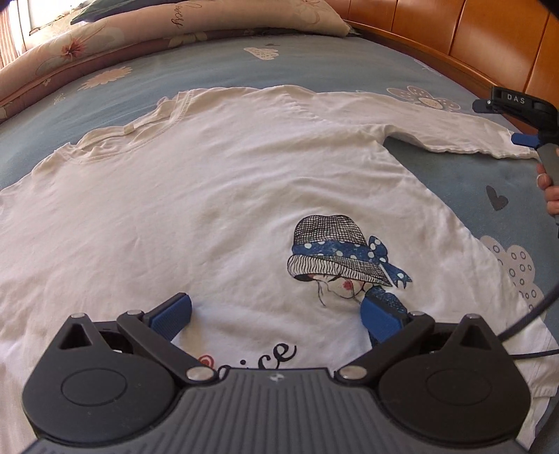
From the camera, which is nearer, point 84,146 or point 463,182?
point 463,182

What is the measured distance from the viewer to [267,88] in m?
0.32

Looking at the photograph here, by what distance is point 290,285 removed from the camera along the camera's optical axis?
15.2 centimetres

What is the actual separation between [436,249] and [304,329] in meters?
0.12

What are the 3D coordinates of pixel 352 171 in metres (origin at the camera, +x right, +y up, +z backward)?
(0.066, 0.056, -0.216)

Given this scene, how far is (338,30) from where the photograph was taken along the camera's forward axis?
26.89 inches

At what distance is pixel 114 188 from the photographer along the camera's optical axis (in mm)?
203

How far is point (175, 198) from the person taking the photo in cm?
19.4

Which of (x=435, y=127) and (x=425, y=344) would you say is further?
(x=435, y=127)

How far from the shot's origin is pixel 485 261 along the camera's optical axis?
6.43 inches

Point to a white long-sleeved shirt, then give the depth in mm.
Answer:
(196, 196), 195 mm

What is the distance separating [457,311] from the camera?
0.464 ft

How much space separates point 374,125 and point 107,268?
10.69 inches

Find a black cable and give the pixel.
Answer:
[536,312]

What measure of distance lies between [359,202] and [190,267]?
13.3 centimetres

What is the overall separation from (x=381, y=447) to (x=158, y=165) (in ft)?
0.83

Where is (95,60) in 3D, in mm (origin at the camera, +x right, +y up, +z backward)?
(-536, 518, -496)

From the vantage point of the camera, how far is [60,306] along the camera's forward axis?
5.17 inches

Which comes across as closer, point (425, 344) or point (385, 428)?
point (385, 428)
